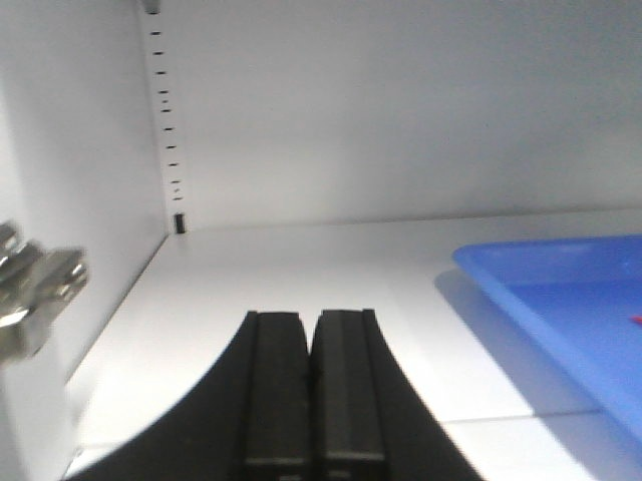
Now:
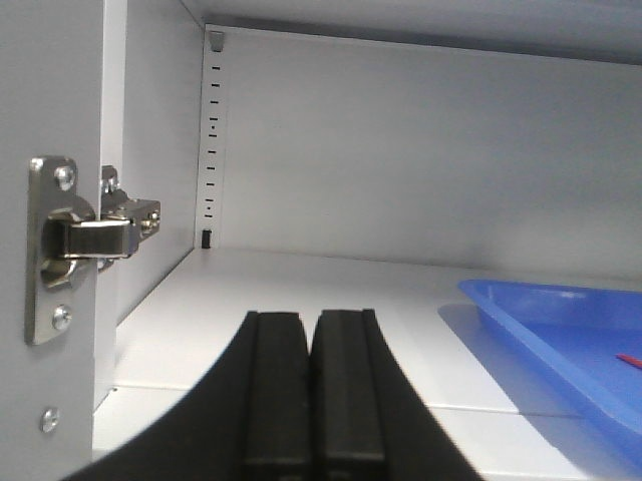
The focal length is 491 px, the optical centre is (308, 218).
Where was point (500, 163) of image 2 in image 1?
[486, 99]
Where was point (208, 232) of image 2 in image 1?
[180, 216]
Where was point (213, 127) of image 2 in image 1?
[165, 102]
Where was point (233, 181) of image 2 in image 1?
[199, 158]
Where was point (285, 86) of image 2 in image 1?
[240, 43]
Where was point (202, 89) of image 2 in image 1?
[143, 60]
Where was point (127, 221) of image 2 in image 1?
[25, 312]
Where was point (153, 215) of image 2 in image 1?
[75, 271]
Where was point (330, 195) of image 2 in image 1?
[307, 159]
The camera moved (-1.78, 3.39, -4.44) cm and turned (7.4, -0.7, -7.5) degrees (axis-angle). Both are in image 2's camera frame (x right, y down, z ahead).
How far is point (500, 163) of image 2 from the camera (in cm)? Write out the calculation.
In image 1: (486, 99)
Lens distortion: small
Corrected for the turn = (486, 99) rotated by (-7.4, 0.7, 7.5) degrees = (499, 188)
Disparity in y = 188 − 163 = 25 px
Pixels from centre = 188 − 218 = -30 px
Depth = (focal length × move down − pixels from centre × move ahead) ÷ disparity = (491 × 3.39 − (-30) × (-4.44)) ÷ 25 = (1664.49 − 133.2) ÷ 25 = 1531.29 ÷ 25 = 61.3 cm
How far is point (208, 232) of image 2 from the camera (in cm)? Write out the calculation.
In image 1: (180, 216)
Lens distortion: small
Corrected for the turn = (180, 216) rotated by (-7.4, 0.7, 7.5) degrees = (183, 263)
Disparity in y = 263 − 232 = 31 px
Pixels from centre = 263 − 218 = 45 px
Depth = (focal length × move down − pixels from centre × move ahead) ÷ disparity = (491 × 3.39 − 45 × (-4.44)) ÷ 31 = (1664.49 − (-199.8)) ÷ 31 = 1864.29 ÷ 31 = 60.1 cm
